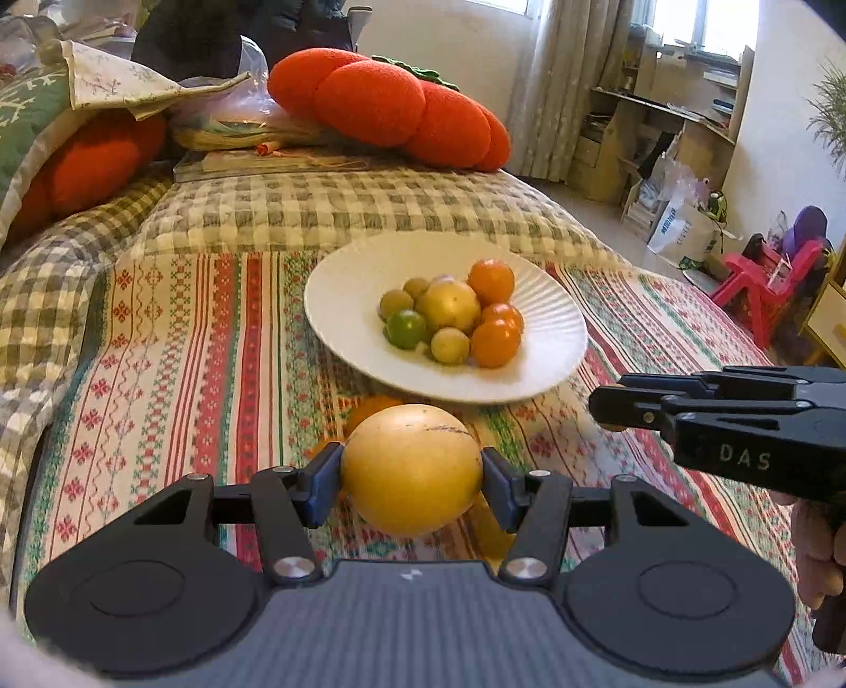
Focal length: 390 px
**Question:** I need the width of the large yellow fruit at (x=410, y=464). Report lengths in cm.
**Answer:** 4.7 centimeters

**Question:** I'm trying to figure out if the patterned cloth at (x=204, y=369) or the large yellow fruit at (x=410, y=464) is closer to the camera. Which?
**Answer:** the large yellow fruit

